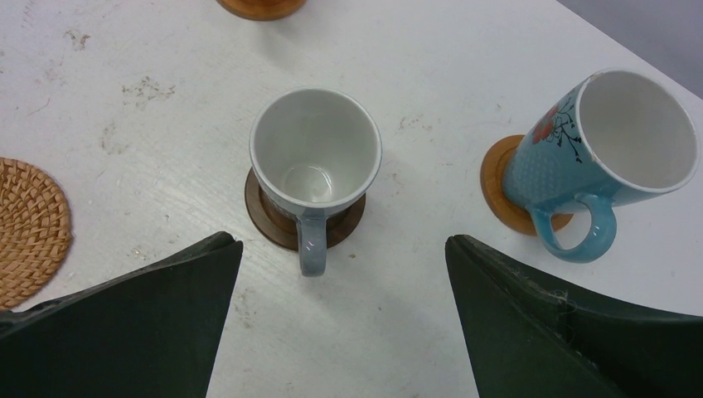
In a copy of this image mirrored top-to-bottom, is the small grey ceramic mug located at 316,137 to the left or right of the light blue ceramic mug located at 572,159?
left
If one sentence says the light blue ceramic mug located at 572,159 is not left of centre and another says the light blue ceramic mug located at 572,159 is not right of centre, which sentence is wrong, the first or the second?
the second
